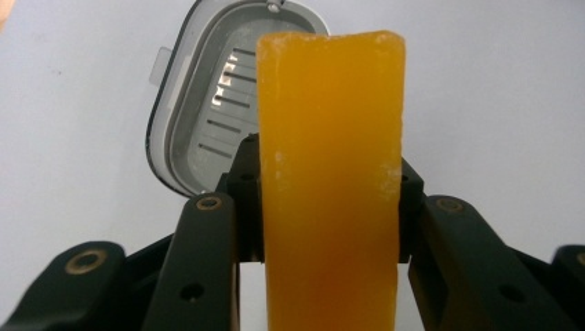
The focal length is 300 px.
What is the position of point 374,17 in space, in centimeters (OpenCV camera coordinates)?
(6.1, -10.7, 21.6)

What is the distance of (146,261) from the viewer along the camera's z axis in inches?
2.74

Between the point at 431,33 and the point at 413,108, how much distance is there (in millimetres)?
56

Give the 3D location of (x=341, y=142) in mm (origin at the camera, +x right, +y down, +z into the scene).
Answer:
(12, -5, 72)

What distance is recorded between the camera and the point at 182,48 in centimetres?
18.1

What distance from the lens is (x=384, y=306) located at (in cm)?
7.9

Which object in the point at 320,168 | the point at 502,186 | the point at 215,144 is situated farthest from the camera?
the point at 502,186

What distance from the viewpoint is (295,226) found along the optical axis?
0.074m

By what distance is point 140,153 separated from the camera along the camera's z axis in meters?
0.222

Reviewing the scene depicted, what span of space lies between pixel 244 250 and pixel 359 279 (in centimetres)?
3.3

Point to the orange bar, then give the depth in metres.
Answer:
[331,181], 0.073 metres

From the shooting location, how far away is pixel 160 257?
2.85 inches

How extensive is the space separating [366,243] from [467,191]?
0.173m

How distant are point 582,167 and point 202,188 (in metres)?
0.263

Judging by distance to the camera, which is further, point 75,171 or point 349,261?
point 75,171

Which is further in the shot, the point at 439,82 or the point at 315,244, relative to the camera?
the point at 439,82

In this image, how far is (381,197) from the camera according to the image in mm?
74

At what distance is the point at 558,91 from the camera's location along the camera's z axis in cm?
21.2
